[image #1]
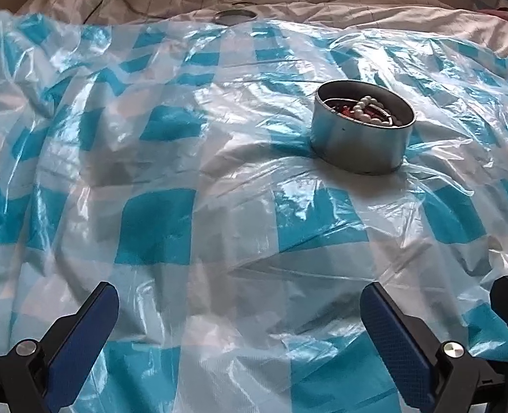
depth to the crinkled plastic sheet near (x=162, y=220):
20 cm.
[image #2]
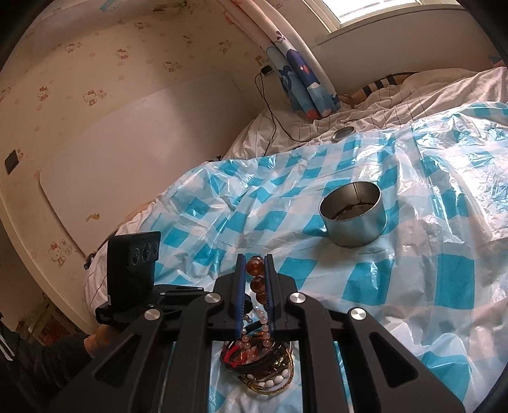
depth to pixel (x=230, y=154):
87 cm.
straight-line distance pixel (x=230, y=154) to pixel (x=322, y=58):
74 cm.
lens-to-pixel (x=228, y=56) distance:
103 cm.
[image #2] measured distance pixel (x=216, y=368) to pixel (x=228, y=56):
155 cm.
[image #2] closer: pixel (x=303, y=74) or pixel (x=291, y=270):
Pixel (x=291, y=270).
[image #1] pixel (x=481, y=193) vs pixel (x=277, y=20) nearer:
Pixel (x=481, y=193).
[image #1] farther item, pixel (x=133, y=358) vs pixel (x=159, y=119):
Pixel (x=159, y=119).
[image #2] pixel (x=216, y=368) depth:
17 cm.
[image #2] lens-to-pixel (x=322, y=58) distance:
76 cm.
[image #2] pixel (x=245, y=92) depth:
120 cm.
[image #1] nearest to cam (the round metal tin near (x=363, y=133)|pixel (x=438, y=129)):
The round metal tin near (x=363, y=133).
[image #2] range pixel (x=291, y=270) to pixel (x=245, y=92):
132 cm.
